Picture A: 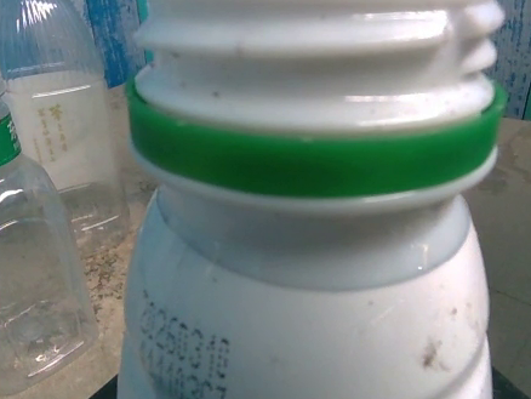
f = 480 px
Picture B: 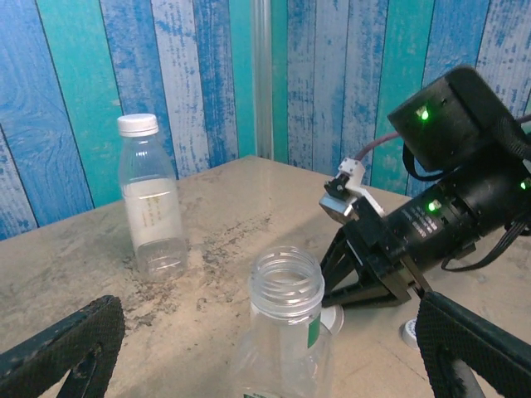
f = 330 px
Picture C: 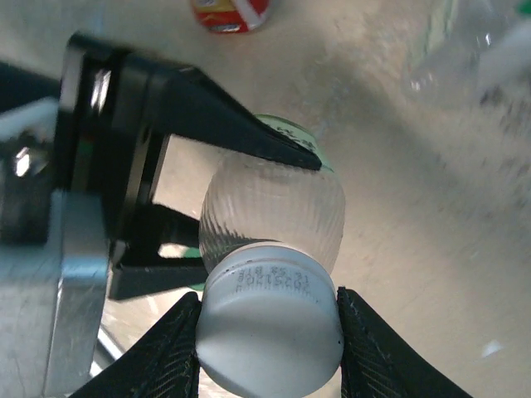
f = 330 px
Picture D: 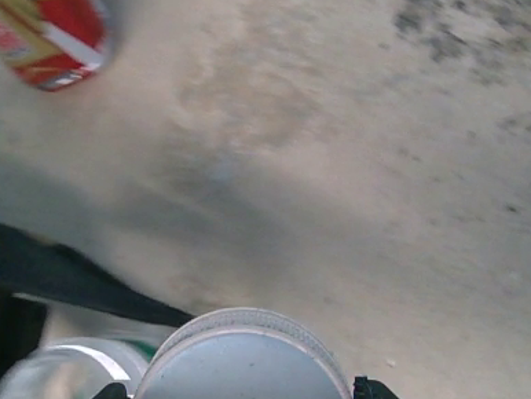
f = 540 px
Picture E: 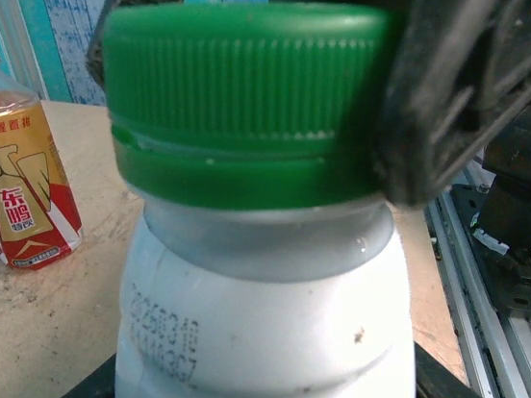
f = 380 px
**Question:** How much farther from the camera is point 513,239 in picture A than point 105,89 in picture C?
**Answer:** 240 millimeters

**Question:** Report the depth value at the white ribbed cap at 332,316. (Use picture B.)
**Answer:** Approximately 299 millimeters

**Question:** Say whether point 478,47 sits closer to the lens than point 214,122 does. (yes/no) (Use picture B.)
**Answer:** Yes

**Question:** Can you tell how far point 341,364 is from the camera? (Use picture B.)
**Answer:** Approximately 295 millimeters

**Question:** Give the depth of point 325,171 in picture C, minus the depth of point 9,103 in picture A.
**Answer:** -142 millimeters

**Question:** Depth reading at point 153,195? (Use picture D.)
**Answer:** Approximately 312 millimeters

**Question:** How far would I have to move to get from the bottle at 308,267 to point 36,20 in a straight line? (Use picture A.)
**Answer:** Approximately 281 millimeters

